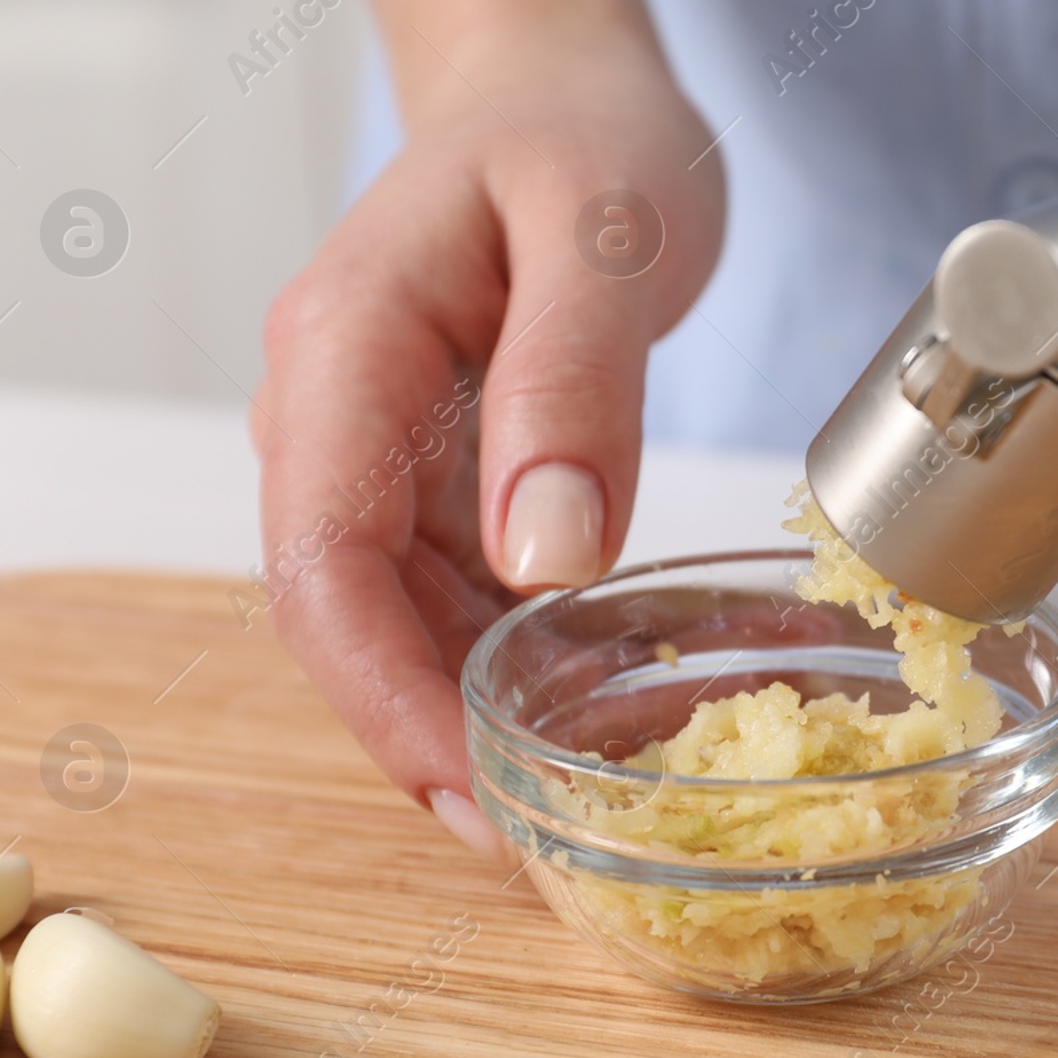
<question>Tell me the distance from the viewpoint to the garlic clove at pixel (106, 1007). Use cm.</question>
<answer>approximately 36.5 centimeters</answer>
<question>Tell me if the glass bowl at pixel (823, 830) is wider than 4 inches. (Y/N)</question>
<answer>N</answer>
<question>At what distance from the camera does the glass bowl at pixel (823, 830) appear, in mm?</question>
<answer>approximately 367 millimeters</answer>
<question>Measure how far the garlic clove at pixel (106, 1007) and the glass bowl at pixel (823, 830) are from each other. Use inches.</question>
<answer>approximately 4.0 inches</answer>
